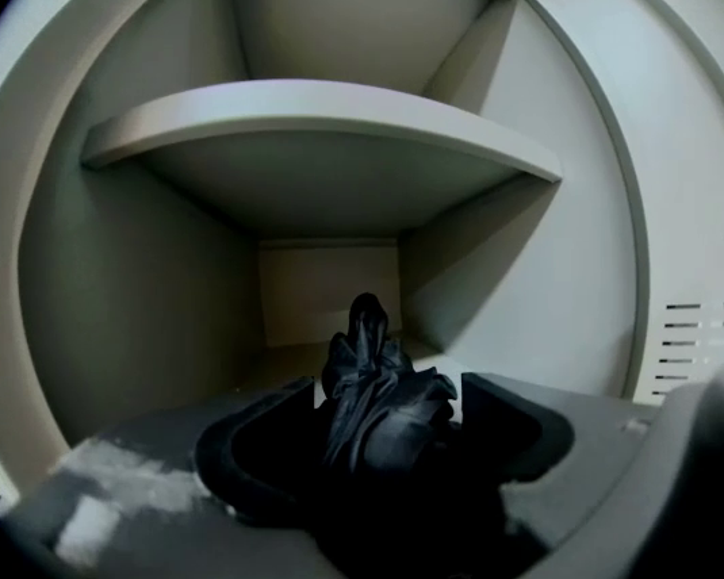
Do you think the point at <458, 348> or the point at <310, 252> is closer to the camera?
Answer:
The point at <458, 348>
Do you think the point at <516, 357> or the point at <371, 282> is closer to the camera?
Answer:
The point at <516, 357>
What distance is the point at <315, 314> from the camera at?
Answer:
41 centimeters
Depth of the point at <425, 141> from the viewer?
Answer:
8 centimeters
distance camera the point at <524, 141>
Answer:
8 centimeters
